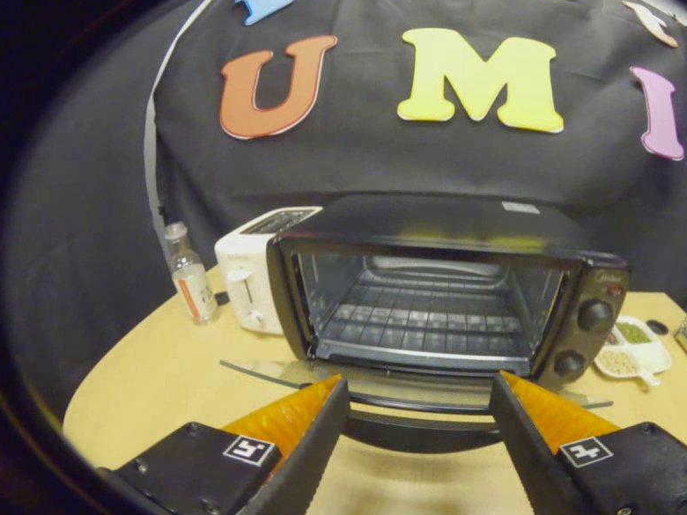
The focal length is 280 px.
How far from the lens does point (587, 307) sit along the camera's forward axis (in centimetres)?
17.3

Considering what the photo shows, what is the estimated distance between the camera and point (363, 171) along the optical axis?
582 mm

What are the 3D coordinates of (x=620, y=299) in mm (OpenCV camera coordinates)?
(238, 41, 157)

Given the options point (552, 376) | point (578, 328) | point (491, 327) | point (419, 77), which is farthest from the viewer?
point (419, 77)

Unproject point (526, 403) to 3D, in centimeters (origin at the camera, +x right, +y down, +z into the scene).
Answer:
(7.5, 7.5, 8.9)

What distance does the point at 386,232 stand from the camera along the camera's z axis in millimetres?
261

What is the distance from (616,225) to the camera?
424 mm

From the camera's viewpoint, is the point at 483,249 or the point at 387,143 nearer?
the point at 483,249

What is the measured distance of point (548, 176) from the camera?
1.497 feet

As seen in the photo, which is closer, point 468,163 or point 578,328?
point 578,328

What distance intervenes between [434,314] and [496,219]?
16.8 centimetres

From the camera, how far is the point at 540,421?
7.2cm

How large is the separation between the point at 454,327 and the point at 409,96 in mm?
528

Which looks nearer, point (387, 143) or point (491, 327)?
point (491, 327)

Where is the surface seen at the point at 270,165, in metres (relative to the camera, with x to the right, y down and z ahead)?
(-0.186, -0.246, 0.633)

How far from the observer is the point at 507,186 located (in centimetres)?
49.7

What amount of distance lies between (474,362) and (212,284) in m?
0.583

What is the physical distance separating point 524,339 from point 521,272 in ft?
0.362

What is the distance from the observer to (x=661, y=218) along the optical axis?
0.352 meters

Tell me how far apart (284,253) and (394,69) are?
0.529 metres

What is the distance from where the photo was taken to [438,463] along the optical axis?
0.620ft

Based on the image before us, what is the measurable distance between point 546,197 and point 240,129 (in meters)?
0.747

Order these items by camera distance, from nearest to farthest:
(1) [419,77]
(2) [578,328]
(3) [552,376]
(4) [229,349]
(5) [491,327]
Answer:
(2) [578,328]
(3) [552,376]
(5) [491,327]
(4) [229,349]
(1) [419,77]
